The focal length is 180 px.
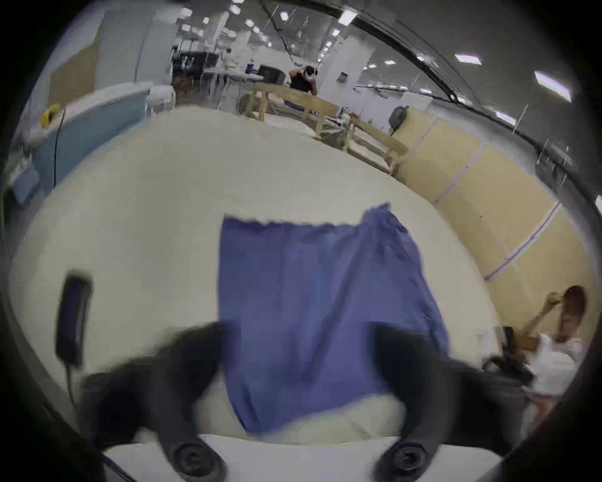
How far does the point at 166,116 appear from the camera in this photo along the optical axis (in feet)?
1.70

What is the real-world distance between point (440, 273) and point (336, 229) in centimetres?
45.1

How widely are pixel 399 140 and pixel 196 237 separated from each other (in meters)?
3.24

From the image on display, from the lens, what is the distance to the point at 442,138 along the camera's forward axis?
153.1 centimetres

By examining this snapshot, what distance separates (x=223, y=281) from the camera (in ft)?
0.81

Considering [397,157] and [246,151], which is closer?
[246,151]

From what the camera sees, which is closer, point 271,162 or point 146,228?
point 146,228

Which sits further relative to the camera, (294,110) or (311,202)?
(294,110)

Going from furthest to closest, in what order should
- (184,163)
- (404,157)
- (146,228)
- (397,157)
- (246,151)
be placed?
(404,157) > (397,157) > (246,151) > (184,163) > (146,228)

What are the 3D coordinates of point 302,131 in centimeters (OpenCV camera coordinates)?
(1.0, -79.6, 112.6)

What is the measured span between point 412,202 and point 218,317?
3.513ft

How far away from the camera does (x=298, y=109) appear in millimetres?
1572

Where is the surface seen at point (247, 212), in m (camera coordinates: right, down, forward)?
(-0.109, -0.060, 0.350)

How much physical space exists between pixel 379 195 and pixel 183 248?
2.377 ft

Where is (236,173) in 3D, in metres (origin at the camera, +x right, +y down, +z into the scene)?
(-0.166, -0.176, 0.420)

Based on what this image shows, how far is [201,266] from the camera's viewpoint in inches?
9.63

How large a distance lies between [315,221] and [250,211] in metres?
0.15

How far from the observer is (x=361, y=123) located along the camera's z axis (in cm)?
118.7

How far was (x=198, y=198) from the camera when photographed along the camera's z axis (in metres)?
0.32

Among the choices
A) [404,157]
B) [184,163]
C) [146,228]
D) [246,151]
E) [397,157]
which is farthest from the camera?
[404,157]

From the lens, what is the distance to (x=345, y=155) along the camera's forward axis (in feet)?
3.03

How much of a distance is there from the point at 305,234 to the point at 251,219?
0.11 meters

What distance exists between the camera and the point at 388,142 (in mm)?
1158
